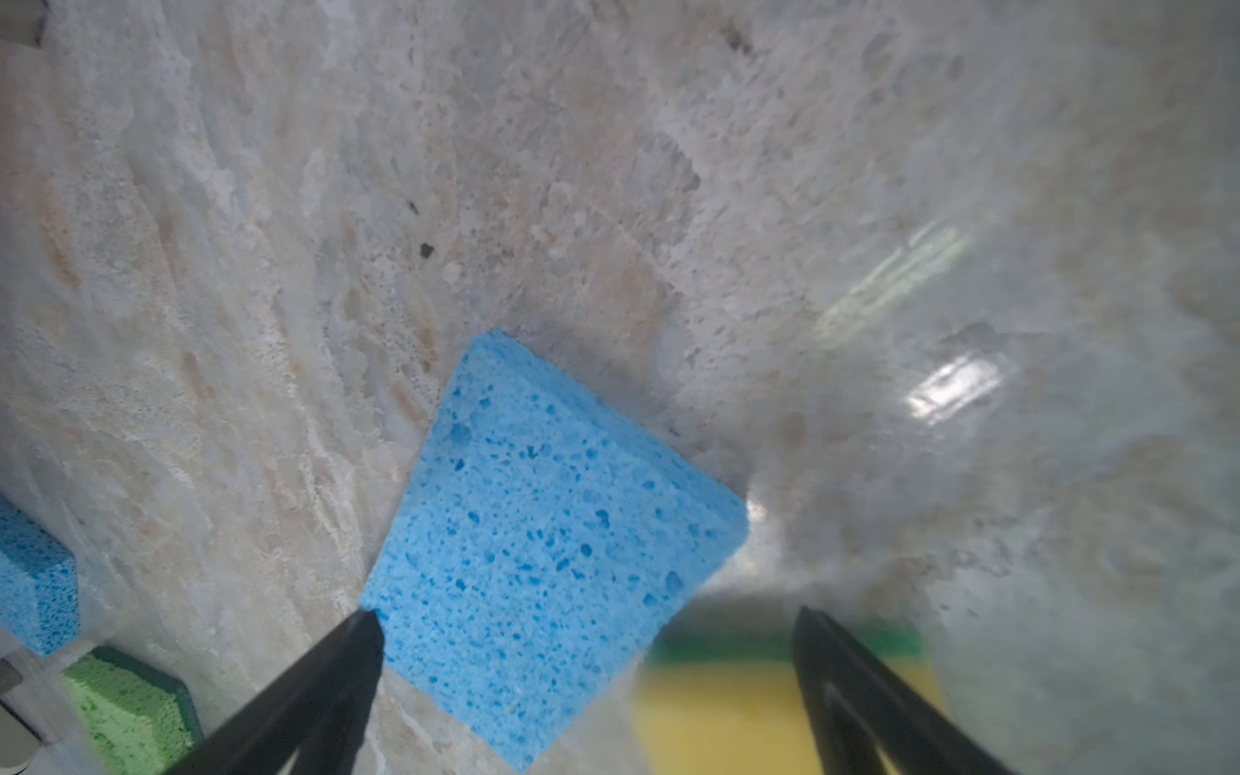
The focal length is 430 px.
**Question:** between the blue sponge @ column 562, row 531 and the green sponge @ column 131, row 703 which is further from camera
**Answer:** The green sponge

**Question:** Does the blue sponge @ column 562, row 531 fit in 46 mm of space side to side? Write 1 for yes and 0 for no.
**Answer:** 0

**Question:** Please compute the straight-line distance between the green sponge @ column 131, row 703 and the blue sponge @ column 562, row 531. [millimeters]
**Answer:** 286 mm

